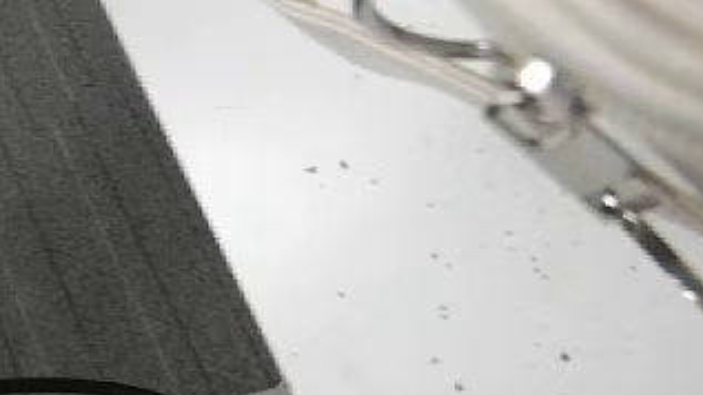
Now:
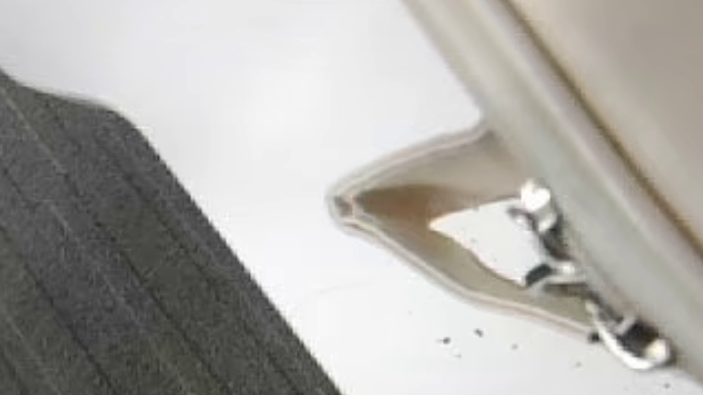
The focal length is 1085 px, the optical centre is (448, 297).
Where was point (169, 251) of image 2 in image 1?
[159, 193]
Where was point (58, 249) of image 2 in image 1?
[53, 174]
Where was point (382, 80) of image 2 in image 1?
out of view
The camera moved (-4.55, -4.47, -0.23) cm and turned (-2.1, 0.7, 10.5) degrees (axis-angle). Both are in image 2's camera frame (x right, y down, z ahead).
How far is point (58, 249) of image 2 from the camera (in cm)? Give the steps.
Match in image 1: (53, 174)
Lens distortion: small
Corrected for the turn = (53, 174) rotated by (2.1, -0.7, -10.5) degrees = (17, 209)
Disparity in x = 17 − 58 = -41 px
Pixels from centre = 17 − 448 = -431 px
Depth = (focal length × move right − pixels from centre × move ahead) / disparity = (1085 × (-4.55) − (-431) × (-0.23)) / (-41) = (-4936.75 − 99.13) / (-41) = -5035.88 / (-41) = 122.8 cm
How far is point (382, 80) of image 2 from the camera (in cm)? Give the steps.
Match in image 1: out of view, so can't triangulate
Estimated depth ≈ 27.9 cm
